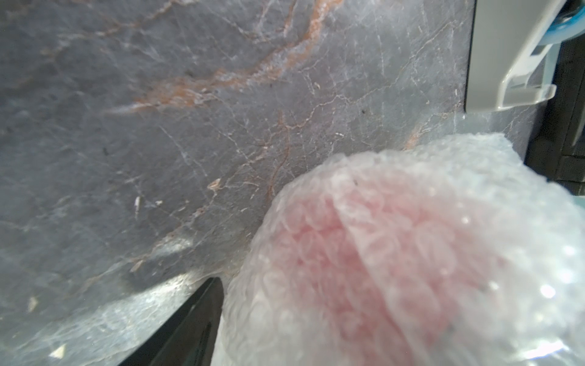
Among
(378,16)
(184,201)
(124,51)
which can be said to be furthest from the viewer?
(378,16)

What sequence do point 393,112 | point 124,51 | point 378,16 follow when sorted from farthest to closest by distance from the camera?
point 393,112, point 378,16, point 124,51

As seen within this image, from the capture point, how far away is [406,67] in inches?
5.61

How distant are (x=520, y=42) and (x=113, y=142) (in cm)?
26.5

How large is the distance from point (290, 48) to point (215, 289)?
10.8 cm

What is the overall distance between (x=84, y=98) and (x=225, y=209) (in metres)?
0.07

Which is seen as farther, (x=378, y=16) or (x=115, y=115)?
(x=378, y=16)

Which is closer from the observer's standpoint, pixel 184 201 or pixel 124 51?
pixel 124 51

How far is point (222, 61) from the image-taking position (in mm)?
89

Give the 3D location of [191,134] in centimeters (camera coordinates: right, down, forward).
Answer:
(-4.5, -1.8, 9.0)

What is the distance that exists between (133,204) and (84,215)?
0.051 feet

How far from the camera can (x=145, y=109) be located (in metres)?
0.08

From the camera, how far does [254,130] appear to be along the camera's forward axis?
102 mm

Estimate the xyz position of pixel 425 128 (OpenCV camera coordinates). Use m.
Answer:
(0.108, -0.039, 0.168)

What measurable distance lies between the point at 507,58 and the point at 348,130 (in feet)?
0.49

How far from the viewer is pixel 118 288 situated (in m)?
0.09

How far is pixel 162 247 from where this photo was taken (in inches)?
3.72

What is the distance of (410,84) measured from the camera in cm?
14.8

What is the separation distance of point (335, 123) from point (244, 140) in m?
0.06

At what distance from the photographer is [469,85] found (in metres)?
0.18

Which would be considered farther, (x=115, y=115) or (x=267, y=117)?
(x=267, y=117)

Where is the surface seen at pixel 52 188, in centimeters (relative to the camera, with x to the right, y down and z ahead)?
(-8.7, 0.4, 7.3)

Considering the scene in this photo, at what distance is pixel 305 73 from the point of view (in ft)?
0.35
